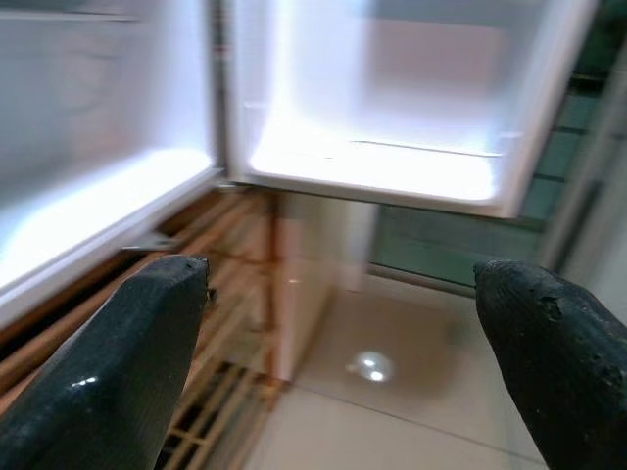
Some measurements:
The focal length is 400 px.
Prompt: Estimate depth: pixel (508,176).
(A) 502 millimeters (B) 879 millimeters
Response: (A) 502 millimeters

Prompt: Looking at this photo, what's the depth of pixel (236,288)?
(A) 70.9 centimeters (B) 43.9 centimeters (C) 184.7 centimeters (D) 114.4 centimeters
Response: (A) 70.9 centimeters

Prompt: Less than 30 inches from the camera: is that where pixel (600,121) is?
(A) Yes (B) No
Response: (B) No

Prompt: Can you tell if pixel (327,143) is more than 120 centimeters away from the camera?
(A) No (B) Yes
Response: (A) No

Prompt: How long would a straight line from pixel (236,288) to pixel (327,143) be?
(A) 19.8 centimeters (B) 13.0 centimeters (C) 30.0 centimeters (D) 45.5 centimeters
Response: (C) 30.0 centimeters

